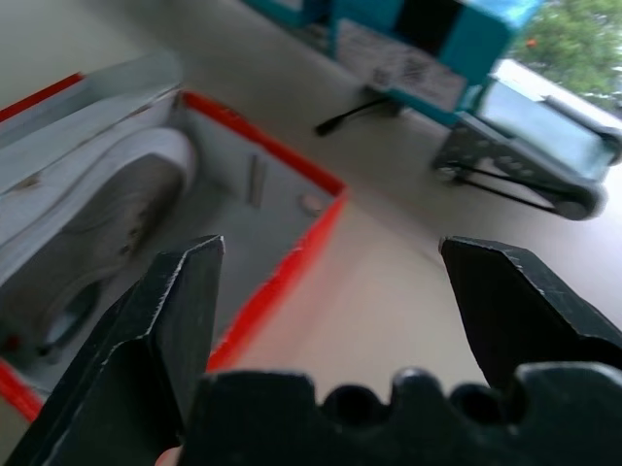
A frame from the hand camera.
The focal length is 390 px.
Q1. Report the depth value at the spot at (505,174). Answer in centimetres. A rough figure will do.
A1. 31 cm

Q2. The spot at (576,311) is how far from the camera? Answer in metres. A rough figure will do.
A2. 0.06 m

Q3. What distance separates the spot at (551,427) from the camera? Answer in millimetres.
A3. 47 mm

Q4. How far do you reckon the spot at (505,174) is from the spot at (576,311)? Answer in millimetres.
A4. 279 mm

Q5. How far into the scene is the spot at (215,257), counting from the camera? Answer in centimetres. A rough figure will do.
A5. 9 cm

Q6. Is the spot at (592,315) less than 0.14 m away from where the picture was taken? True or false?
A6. True

